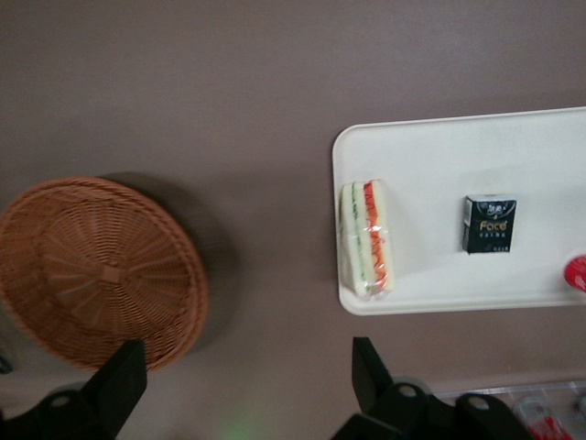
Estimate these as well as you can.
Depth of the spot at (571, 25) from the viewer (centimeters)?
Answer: The spot at (571, 25) sits about 39.5 cm away.
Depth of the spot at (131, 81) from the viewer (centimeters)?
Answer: The spot at (131, 81) sits about 43.4 cm away.
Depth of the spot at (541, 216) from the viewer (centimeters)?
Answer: The spot at (541, 216) sits about 46.5 cm away.
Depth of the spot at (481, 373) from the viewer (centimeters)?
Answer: The spot at (481, 373) sits about 55.0 cm away.
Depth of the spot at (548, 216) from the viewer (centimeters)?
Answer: The spot at (548, 216) sits about 46.5 cm away.
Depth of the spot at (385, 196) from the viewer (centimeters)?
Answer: The spot at (385, 196) sits about 46.7 cm away.
